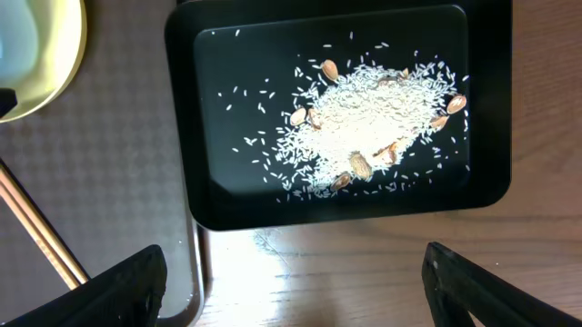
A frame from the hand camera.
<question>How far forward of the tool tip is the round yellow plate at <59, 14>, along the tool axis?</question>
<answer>Estimated 21.2 centimeters.</answer>
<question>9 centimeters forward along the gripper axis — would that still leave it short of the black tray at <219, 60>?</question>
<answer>Yes</answer>
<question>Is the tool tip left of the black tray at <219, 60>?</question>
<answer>No</answer>
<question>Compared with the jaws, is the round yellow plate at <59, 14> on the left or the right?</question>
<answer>Looks like left.</answer>
